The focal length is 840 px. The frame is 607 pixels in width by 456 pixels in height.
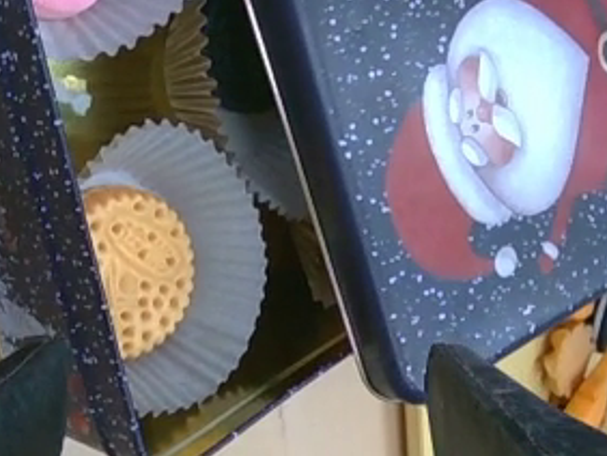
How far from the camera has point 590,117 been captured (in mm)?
259

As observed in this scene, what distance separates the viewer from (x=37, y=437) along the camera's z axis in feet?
0.420

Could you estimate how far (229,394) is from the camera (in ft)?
0.757

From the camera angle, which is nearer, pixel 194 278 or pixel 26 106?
pixel 26 106

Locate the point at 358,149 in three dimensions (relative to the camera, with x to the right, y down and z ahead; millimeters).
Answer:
(14, -19, 213)

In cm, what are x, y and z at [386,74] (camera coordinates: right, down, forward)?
(2.1, -3.9, 21.6)

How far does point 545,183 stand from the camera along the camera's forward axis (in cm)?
24.7

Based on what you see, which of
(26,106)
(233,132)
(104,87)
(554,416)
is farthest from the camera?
(233,132)

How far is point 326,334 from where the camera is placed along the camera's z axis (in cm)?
25.8

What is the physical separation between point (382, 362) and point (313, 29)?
88 millimetres

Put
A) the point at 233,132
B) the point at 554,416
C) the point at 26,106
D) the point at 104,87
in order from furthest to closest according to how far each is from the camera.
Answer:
the point at 233,132
the point at 104,87
the point at 26,106
the point at 554,416

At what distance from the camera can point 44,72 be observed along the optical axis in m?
0.160

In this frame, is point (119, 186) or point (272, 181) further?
point (272, 181)

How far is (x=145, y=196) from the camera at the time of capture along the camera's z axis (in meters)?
0.225

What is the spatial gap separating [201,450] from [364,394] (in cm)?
14.5

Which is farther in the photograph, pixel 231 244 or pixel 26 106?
pixel 231 244

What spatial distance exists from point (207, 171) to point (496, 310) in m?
0.090

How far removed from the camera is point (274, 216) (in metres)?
0.246

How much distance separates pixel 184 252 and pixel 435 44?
8.8 cm

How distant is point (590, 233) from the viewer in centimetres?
26.0

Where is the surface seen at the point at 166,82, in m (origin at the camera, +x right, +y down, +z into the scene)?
(-0.035, -0.037, 0.218)

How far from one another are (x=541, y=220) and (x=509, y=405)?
0.478 feet
